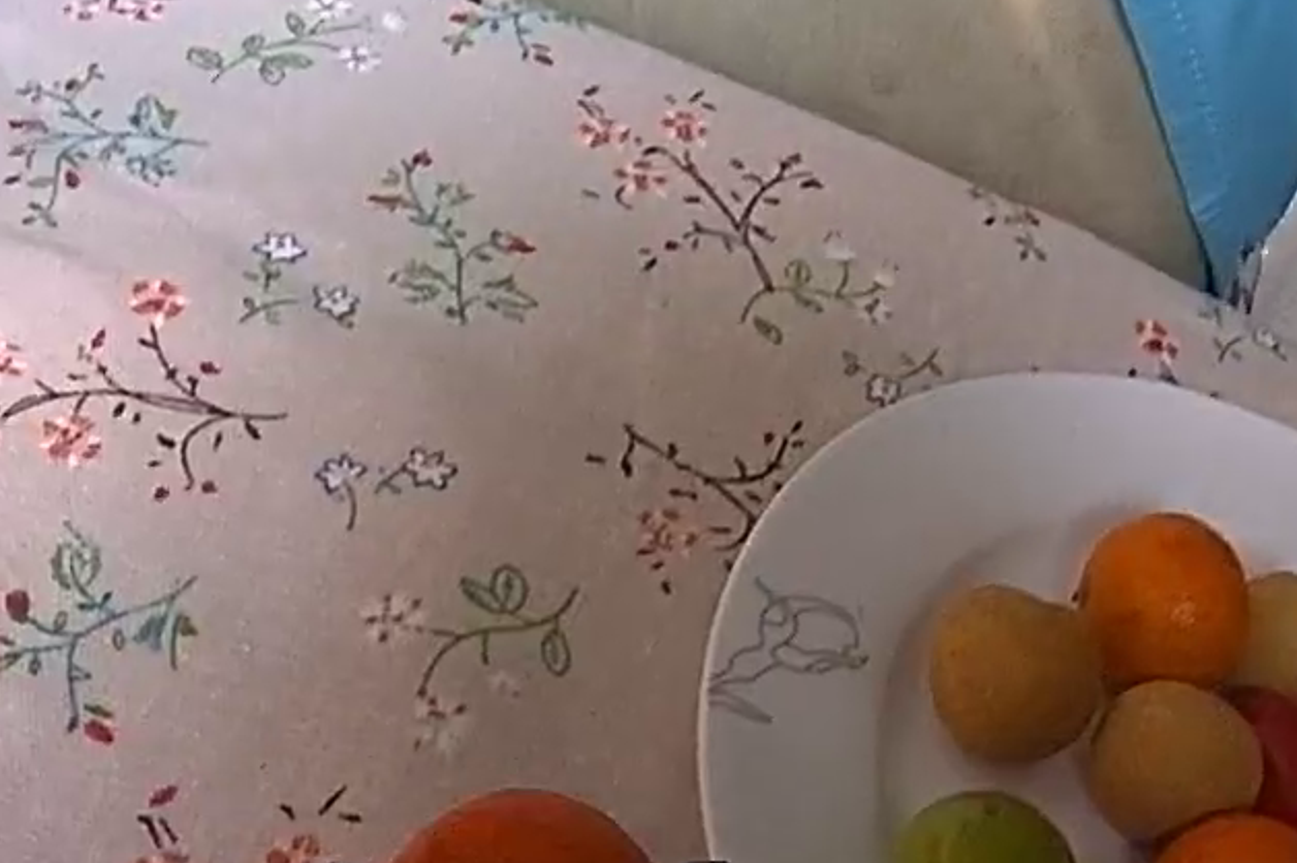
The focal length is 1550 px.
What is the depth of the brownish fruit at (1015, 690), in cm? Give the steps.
Physical span ≈ 2.8 cm
Edge pixels: (1015, 589), (1015, 764)
Span in the image = 764 - 589 = 175 px
Distance from the camera = focal length * physical span / span in the image = 1550 * 2.8 / 175 = 24.8 cm
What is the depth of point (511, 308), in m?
0.305
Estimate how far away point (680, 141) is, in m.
0.346
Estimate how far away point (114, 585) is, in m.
0.246
